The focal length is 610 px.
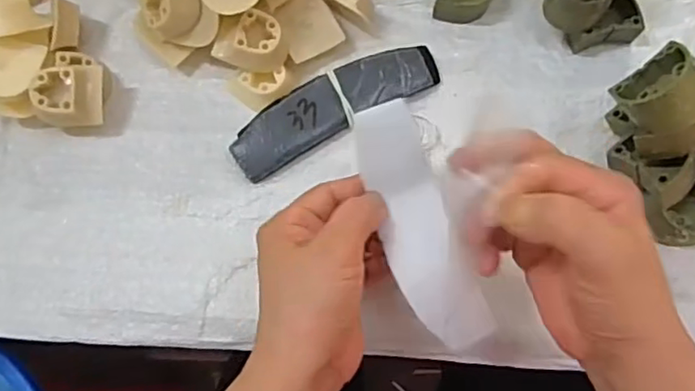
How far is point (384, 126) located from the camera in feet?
1.100

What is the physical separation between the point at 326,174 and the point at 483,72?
0.139 m

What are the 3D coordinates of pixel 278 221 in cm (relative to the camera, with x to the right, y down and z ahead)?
(-3.9, 1.4, 34.1)

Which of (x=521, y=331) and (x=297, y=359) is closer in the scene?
(x=297, y=359)

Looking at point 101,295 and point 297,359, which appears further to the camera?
point 101,295

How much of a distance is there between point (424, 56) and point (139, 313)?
26.4 centimetres

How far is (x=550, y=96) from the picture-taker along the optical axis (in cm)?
43.9

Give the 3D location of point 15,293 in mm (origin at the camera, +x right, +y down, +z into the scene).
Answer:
(-219, 65, 403)

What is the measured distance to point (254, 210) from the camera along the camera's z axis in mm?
419

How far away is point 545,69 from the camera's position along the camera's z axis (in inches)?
17.55

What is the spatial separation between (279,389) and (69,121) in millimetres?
244

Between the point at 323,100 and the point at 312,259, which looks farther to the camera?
the point at 323,100

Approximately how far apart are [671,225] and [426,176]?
16.6cm

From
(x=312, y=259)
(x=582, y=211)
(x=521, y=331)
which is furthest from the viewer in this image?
(x=521, y=331)

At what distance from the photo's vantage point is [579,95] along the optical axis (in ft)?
1.437

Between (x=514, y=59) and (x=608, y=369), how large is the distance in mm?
242

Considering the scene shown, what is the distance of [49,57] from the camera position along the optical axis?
1.408ft

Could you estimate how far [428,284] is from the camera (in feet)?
1.093

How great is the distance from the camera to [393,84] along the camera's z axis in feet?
1.427

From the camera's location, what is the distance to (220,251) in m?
0.410

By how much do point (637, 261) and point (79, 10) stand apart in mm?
425

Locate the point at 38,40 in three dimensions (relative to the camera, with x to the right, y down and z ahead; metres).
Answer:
(-0.221, -0.111, 0.436)

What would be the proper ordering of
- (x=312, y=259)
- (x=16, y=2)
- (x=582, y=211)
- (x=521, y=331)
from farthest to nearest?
1. (x=16, y=2)
2. (x=521, y=331)
3. (x=312, y=259)
4. (x=582, y=211)
